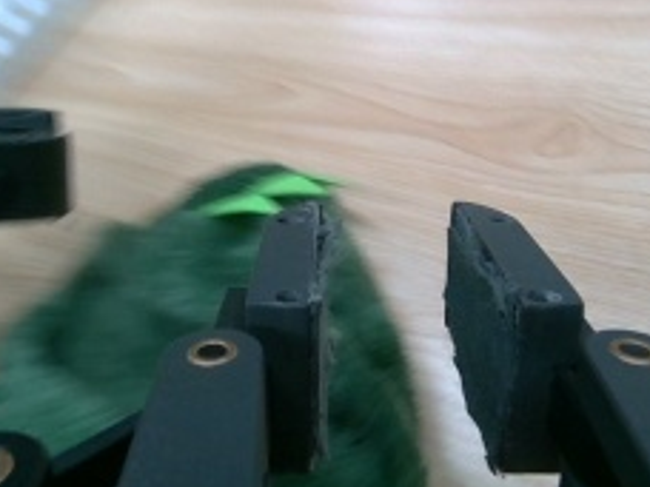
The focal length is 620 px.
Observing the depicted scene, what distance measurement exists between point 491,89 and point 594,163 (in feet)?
0.15

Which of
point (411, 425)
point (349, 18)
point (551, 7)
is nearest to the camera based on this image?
point (411, 425)

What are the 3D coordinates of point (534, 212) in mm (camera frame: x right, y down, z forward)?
(60, -9, 177)

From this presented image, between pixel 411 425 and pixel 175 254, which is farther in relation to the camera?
pixel 175 254

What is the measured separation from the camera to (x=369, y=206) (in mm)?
198

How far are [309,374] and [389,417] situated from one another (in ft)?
0.23

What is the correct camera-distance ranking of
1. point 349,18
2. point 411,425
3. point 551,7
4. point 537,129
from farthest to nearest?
1. point 349,18
2. point 551,7
3. point 537,129
4. point 411,425

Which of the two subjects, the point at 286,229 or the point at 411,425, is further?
the point at 411,425

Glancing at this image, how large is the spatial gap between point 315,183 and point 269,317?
0.14 metres

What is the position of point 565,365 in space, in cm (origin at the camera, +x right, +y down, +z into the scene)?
(2.9, 1.5, 7.4)

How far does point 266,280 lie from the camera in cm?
8.1

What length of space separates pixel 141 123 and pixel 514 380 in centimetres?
22.3

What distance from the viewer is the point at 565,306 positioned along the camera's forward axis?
7.2cm

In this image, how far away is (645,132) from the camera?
178 mm

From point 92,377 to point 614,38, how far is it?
0.651ft

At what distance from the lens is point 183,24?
0.966 ft

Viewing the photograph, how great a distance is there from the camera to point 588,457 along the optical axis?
6.8 centimetres

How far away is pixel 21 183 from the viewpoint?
0.16m

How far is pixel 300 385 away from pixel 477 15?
193mm

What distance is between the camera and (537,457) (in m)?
0.08

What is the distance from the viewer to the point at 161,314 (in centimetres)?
19.2

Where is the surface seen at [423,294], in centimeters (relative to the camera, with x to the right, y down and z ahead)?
(2.8, 1.4, 17.6)
